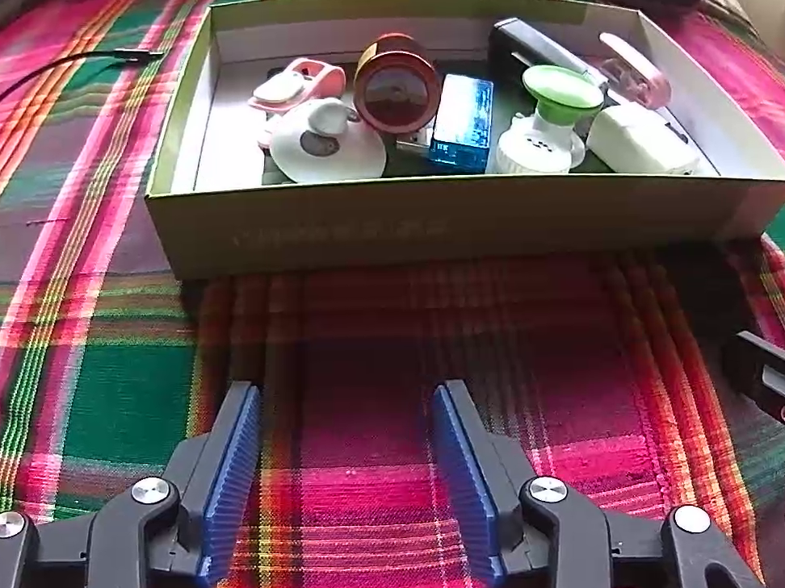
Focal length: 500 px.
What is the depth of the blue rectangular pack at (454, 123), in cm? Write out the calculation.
Physical span ≈ 2.2 cm
Opposite edges: (434, 120), (491, 130)
Span in the image = √((491 − 434)² + (130 − 120)²) = 58 px
Depth = focal length × physical span / span in the image = 500 × 2.2 / 58 = 19.0 cm
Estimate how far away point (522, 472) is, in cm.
8.2
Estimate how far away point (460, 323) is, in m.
0.143
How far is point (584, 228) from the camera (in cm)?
14.7
